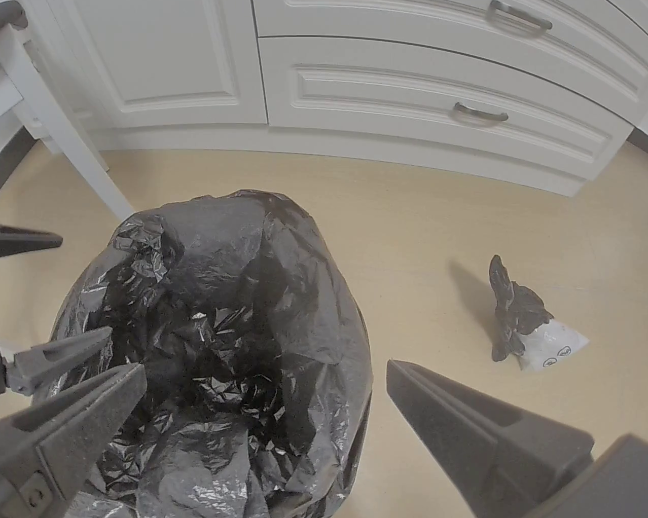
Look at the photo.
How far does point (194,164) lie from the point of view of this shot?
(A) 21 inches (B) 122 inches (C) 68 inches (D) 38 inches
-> A
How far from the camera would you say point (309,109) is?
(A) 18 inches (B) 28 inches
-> A
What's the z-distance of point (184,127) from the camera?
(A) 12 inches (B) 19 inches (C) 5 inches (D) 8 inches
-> B
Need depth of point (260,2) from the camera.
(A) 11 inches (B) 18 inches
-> A
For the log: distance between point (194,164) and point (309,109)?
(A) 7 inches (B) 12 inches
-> B
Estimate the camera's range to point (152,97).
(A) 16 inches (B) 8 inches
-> A
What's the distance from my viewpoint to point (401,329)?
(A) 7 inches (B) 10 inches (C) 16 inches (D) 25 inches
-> C
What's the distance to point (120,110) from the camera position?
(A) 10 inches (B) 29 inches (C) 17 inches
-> C
